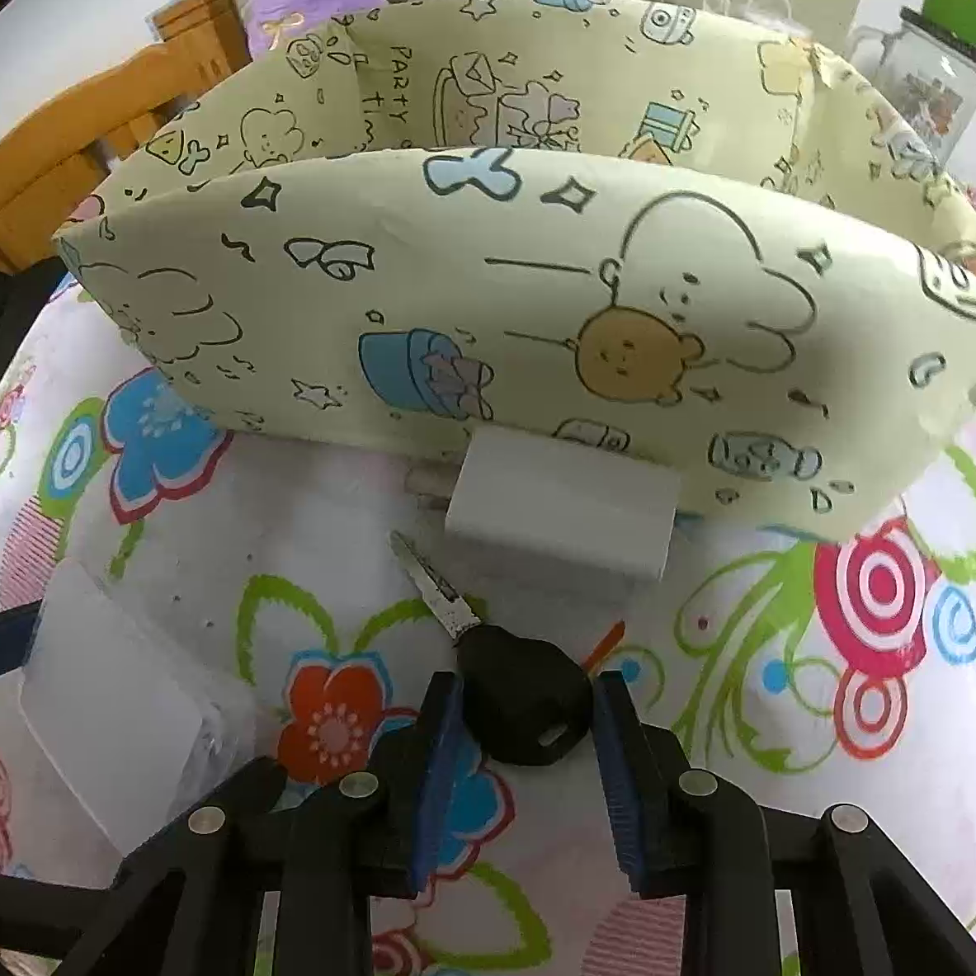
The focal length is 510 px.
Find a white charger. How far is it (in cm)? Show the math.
Location: (560, 520)
Endpoints: (459, 476), (673, 526)
Span in pixels = √((673 - 459)² + (526 - 476)²) = 220 px
Real span ≈ 4.5 cm
Distance from the camera = focal length · real span / span in pixels = 510 · 4.5 / 220 = 10.4 cm
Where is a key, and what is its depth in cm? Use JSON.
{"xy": [523, 701], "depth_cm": 11.6}
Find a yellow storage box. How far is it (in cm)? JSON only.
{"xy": [531, 326], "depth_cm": 7.3}
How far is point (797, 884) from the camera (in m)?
0.062
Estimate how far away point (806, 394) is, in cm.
7.0
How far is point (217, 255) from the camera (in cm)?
6.4
